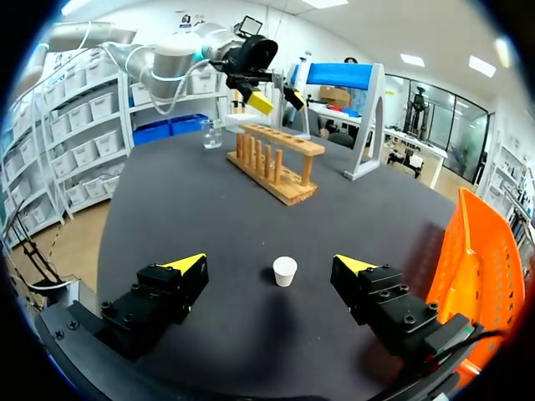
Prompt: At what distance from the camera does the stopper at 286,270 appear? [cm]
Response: ~14.5 cm.

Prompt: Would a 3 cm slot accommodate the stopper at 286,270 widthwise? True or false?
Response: True.

